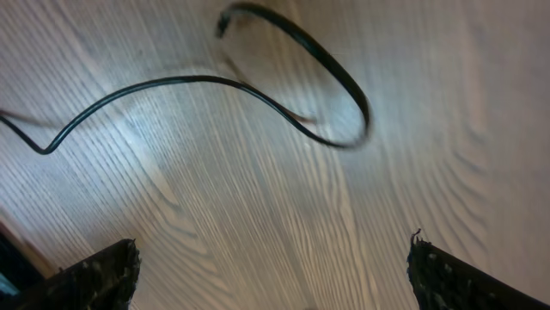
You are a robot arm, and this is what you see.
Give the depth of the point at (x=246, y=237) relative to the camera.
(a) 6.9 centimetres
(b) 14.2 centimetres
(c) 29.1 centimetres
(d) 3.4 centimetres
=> c
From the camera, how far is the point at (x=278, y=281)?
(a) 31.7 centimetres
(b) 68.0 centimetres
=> a
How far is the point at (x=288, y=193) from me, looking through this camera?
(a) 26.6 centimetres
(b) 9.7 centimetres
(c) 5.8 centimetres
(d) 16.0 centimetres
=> a
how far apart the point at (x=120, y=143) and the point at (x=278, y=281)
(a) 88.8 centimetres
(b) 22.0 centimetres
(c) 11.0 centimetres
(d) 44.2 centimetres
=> b
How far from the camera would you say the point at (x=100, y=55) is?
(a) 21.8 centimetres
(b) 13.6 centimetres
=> a
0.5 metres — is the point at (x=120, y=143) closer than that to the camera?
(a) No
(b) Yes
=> b
